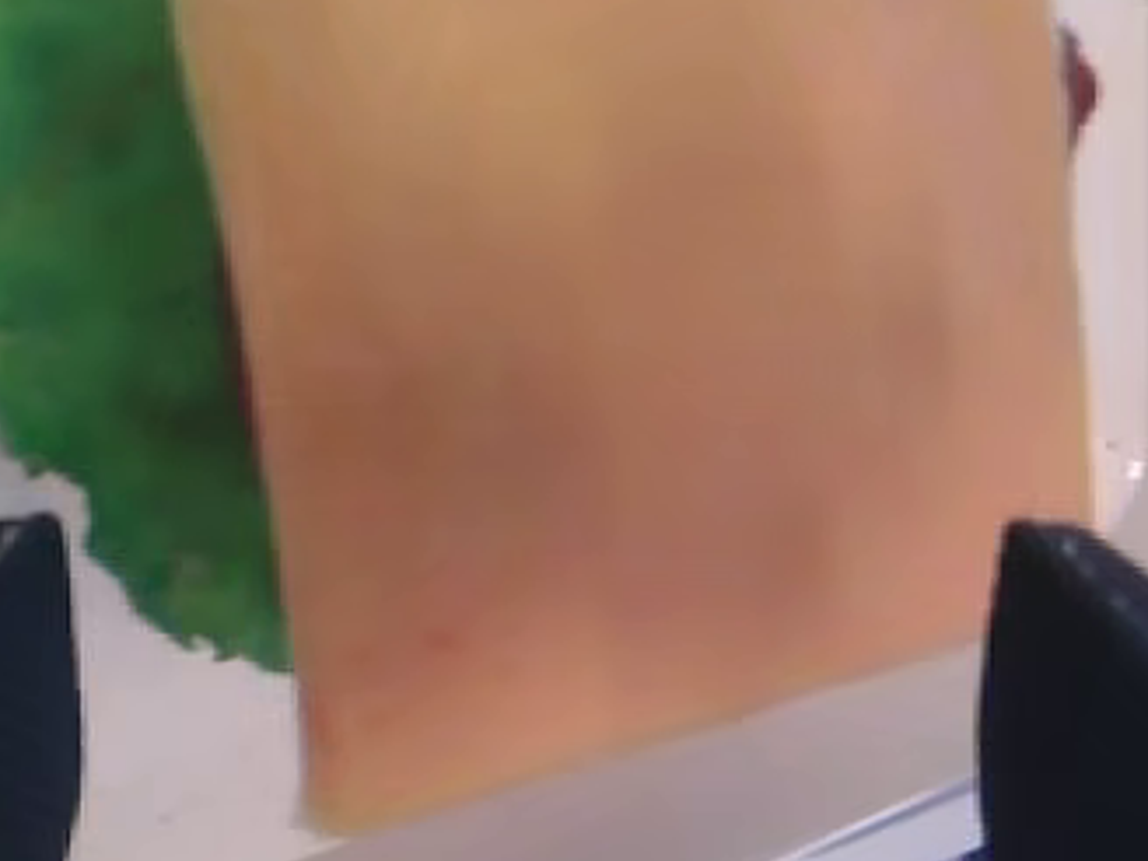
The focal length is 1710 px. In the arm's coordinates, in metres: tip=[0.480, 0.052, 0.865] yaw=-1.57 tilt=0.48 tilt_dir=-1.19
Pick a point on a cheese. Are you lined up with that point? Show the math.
Cheese: pixel (638, 173)
Where the gripper would land: (360, 438)
Gap right in the picture: about 0.028 m
Gap up in the picture: about 0.022 m
Picture right, in the arm's axes = (cos(yaw), sin(yaw)) = (cos(-1.57), sin(-1.57)) = (0.001, -1.000)
Picture up, in the arm's axes = (-sin(yaw), cos(yaw)) = (1.000, 0.001)
Move = gap right * picture right + gap up * picture up = 0.028 * (0.001, -1.000) + 0.022 * (1.000, 0.001) = (0.022, -0.028) m
New position = tip + move = (0.480, 0.052) + (0.022, -0.028) = (0.502, 0.024) m
Distance to move = sqrt(0.022^2 + (-0.028)^2) = 0.036 m
Lined up (within 0.02 m)? 0.036 >= 0.02, so no
